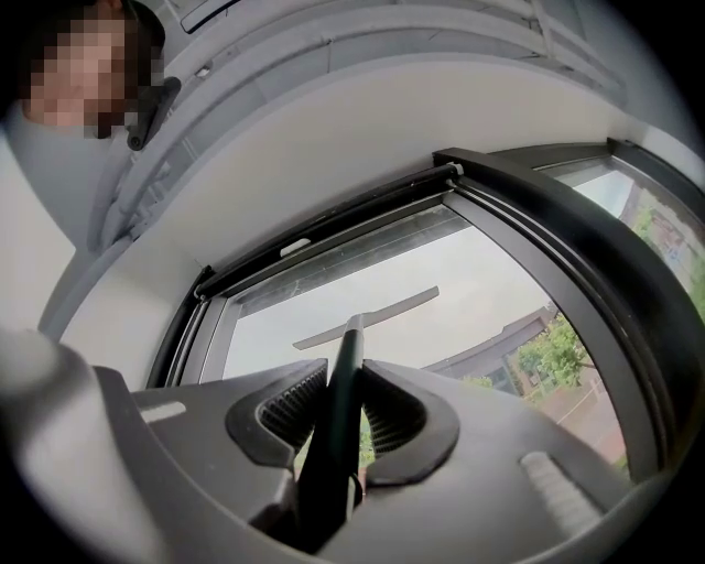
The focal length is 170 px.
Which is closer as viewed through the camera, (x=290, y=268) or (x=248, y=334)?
(x=248, y=334)

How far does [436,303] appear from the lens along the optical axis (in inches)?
10.33

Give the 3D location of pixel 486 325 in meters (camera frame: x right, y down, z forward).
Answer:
(0.206, 0.072, 0.206)

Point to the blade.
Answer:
[370, 317]

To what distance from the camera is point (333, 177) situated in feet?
1.322

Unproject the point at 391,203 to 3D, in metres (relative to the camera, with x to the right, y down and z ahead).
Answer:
(0.087, -0.159, 0.330)

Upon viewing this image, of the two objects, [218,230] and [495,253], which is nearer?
[495,253]

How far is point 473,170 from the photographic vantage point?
0.882 feet

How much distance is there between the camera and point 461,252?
29.4 centimetres

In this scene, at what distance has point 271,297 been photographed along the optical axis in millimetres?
446

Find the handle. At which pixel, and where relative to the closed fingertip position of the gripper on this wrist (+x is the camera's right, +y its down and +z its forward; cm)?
(336,407), offset (0.0, 1.7, -3.0)

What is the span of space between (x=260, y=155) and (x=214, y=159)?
131 mm

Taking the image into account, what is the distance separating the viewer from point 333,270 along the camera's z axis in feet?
1.349

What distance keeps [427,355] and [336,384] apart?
186 millimetres

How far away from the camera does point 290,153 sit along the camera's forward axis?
1.120ft

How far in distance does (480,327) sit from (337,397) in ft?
0.789

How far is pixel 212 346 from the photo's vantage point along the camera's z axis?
0.395 m

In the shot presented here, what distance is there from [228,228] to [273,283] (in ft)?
0.761

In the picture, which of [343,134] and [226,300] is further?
[226,300]
